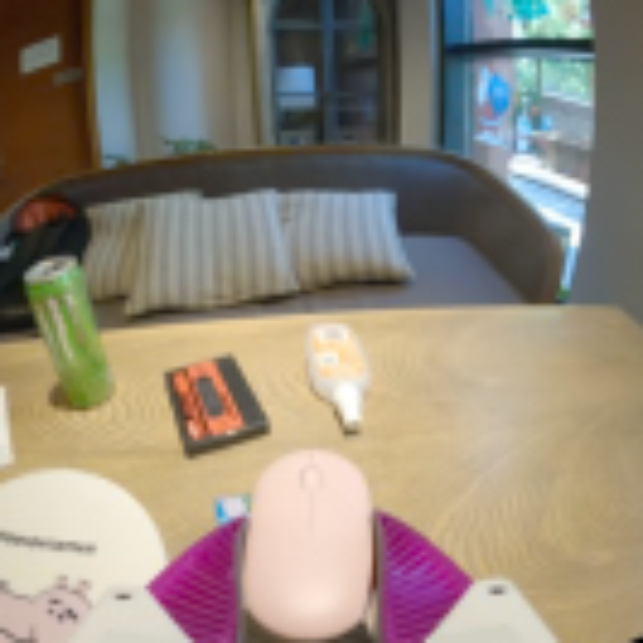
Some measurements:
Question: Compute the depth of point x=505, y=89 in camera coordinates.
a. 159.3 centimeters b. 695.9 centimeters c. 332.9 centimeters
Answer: a. 159.3 centimeters

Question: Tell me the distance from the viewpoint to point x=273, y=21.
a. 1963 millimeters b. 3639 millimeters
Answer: a. 1963 millimeters

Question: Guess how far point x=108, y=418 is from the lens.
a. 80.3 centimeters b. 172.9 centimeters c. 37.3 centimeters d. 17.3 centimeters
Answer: c. 37.3 centimeters

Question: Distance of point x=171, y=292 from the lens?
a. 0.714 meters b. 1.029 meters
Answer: b. 1.029 meters

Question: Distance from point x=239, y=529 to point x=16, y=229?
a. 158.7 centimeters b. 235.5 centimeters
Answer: a. 158.7 centimeters

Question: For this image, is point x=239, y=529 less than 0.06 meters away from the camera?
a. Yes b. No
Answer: b. No

